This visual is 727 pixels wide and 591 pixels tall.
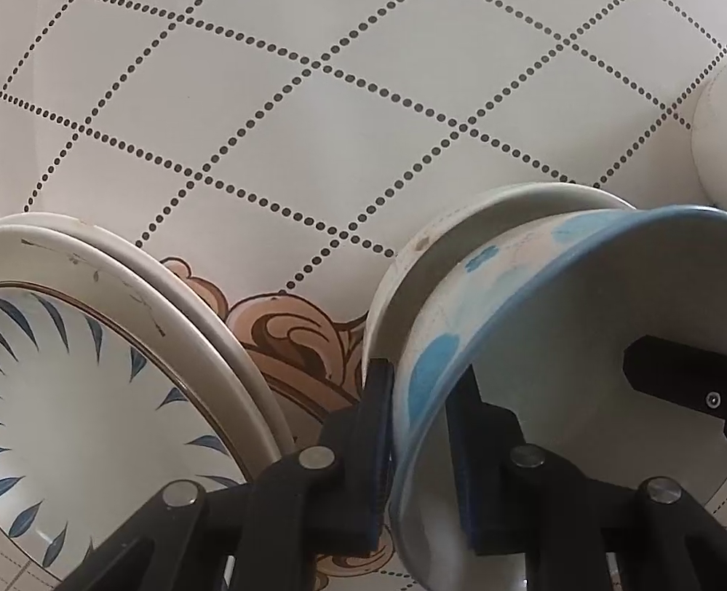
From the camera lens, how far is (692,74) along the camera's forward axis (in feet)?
0.508

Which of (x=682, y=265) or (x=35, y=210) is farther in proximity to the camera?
(x=35, y=210)

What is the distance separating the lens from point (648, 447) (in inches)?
5.20

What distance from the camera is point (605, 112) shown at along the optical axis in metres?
0.161

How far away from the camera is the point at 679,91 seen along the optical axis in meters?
0.157

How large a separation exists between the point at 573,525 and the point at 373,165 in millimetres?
141

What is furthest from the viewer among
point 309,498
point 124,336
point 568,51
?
point 568,51

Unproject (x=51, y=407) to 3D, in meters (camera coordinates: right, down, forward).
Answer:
(-0.146, 0.054, 0.165)

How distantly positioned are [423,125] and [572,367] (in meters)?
0.105

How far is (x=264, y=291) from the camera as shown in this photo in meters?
0.177

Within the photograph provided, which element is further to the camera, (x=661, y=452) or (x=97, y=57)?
(x=97, y=57)

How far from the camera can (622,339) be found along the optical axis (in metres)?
0.134

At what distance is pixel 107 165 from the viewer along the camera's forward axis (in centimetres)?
16.0

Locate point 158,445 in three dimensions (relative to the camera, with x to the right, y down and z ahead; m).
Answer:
(-0.089, 0.065, 0.169)

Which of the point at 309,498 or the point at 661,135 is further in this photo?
the point at 661,135

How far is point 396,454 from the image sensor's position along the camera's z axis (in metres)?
0.089

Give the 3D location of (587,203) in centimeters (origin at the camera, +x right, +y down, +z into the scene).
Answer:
(7.4, -3.0, 13.2)

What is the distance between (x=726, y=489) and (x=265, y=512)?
34.8 cm

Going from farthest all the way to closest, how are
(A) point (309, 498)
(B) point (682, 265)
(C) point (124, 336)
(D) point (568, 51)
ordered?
(D) point (568, 51), (C) point (124, 336), (B) point (682, 265), (A) point (309, 498)

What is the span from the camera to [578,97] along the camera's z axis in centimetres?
15.9

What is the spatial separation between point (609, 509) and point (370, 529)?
0.138 ft

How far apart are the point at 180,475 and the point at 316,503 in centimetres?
12.9

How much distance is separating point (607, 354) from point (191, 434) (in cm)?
16.0
